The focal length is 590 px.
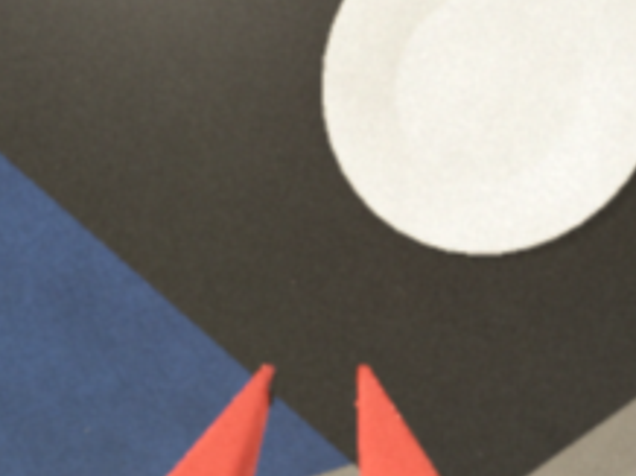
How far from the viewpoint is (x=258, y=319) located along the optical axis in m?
0.41

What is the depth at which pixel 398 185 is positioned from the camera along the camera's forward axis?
361 millimetres

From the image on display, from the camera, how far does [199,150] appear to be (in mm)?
389

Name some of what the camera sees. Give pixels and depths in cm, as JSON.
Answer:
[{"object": "plate", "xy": [494, 74], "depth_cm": 34.4}]

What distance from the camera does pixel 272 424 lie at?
43.4cm

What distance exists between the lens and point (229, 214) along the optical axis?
39.7 centimetres

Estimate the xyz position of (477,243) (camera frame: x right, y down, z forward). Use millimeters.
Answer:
(99, 4, 356)

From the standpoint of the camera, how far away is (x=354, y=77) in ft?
1.14

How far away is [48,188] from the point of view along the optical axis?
0.41 meters

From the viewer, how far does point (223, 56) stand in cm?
37.2

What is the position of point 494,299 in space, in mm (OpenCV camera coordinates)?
(118, 41, 381)
